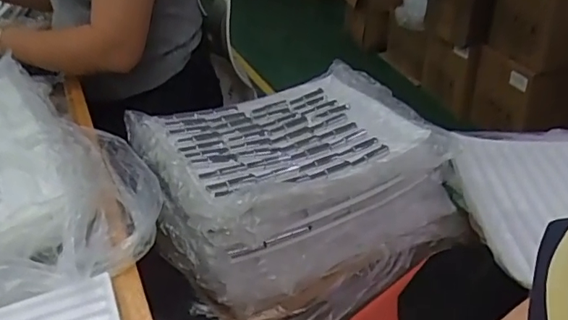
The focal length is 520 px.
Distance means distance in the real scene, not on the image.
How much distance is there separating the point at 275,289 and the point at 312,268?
0.261 feet

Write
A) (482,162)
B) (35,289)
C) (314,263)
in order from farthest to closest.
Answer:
(482,162) > (314,263) > (35,289)

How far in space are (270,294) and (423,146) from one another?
355mm

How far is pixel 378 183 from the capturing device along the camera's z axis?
0.835 meters

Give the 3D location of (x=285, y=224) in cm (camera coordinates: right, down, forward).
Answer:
(0.2, 9.9, 78.9)

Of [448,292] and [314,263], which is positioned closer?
[448,292]

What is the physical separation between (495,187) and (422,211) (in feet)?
0.443

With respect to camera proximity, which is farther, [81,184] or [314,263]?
[314,263]

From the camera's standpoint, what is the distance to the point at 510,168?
0.982 m

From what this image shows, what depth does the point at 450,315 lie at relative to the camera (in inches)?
27.40

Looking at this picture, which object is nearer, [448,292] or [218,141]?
[448,292]

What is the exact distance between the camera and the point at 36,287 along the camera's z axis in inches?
20.30

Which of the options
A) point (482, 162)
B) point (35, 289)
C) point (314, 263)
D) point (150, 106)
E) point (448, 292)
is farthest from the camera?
point (150, 106)

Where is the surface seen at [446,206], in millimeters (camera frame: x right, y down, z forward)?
(307, 89, 981)

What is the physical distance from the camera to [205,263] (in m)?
0.745

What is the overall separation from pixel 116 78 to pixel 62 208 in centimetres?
46.1

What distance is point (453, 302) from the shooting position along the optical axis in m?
0.704

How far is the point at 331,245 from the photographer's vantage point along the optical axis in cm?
85.1

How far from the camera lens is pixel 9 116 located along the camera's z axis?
0.787m

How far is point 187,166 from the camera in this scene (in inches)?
30.76

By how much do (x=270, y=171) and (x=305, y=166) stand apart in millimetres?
63

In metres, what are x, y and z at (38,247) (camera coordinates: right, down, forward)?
(-0.268, 0.096, 0.568)

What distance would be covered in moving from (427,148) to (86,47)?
2.069 ft
